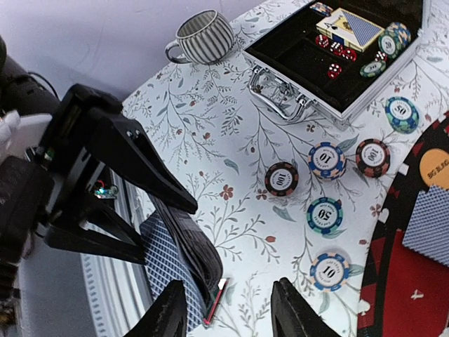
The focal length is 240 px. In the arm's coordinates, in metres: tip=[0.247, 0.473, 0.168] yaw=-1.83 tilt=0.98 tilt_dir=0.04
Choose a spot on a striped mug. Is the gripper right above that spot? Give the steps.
Striped mug: at (205, 38)
Going straight down, the gripper lands at: (291, 281)
Gap right in the image: about -0.073 m
Gap up in the image: about 0.360 m
Image right, in the arm's axes = (cos(yaw), sin(yaw)) = (cos(-1.83), sin(-1.83)) = (-0.256, -0.967)
Image up, in the arm's axes = (-sin(yaw), cos(yaw)) = (0.967, -0.256)
Move = gap right * image right + gap up * image up = -0.073 * (-0.256, -0.967) + 0.360 * (0.967, -0.256) = (0.367, -0.022) m
New position = tip + move = (0.247, 0.473) + (0.367, -0.022) = (0.614, 0.451) m
Length of the move = sqrt(0.367^2 + (-0.022)^2) = 0.368 m
Lined up (within 0.02 m)? 0.368 >= 0.02, so no
